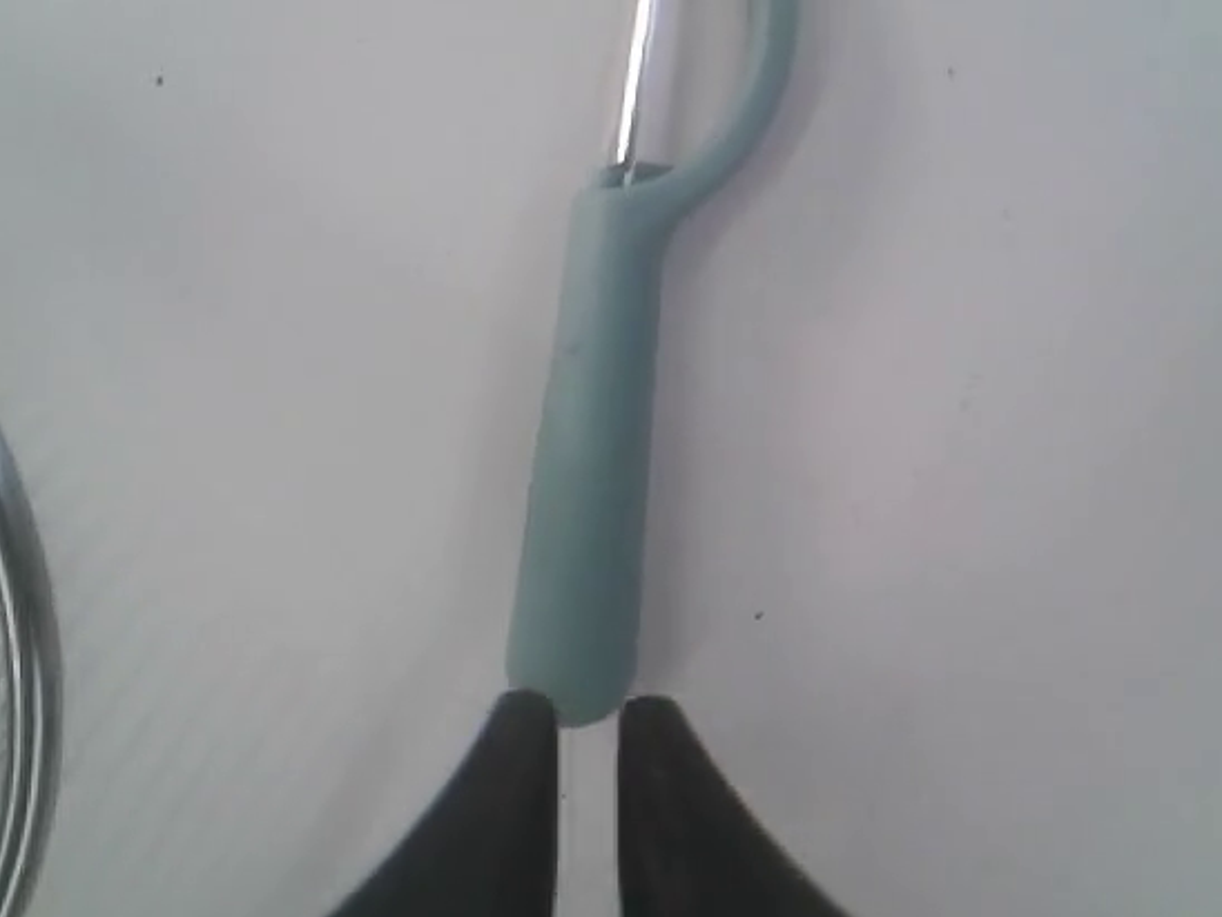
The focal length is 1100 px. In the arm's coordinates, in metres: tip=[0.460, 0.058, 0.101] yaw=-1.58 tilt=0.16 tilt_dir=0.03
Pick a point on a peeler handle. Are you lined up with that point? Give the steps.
Peeler handle: at (592, 494)
Where the gripper would land: (580, 580)
Offset right in the picture ≈ 0.002 m
Offset up in the picture ≈ 0.015 m
Picture right, in the arm's axes = (cos(yaw), sin(yaw)) = (cos(-1.58), sin(-1.58)) = (-0.009, -1.000)
Picture up, in the arm's axes = (-sin(yaw), cos(yaw)) = (1.000, -0.009)
Move = offset right × picture right + offset up × picture up = 0.002 × (-0.009, -1.000) + 0.015 × (1.000, -0.009) = (0.015, -0.002) m
New position = tip + move = (0.460, 0.058) + (0.015, -0.002) = (0.475, 0.056) m
Length of the move = √(0.015² + (-0.002)²) = 0.015 m
Lined up (within 0.02 m)? 0.015 < 0.02, so yes
